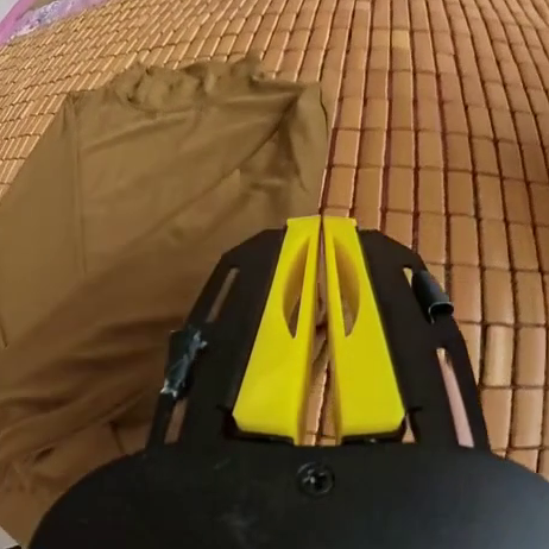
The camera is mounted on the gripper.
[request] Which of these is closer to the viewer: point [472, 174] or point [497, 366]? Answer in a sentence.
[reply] When point [472, 174] and point [497, 366] are compared by distance to the camera, the closer is point [497, 366].
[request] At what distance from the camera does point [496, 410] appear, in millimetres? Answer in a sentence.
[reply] The picture puts point [496, 410] at a depth of 170 millimetres.
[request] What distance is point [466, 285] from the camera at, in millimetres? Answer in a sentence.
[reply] The z-distance from the camera to point [466, 285] is 196 millimetres.
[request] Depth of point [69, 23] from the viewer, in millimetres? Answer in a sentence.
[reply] In camera coordinates, point [69, 23] has a depth of 525 millimetres.
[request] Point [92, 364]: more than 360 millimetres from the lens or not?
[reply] No.
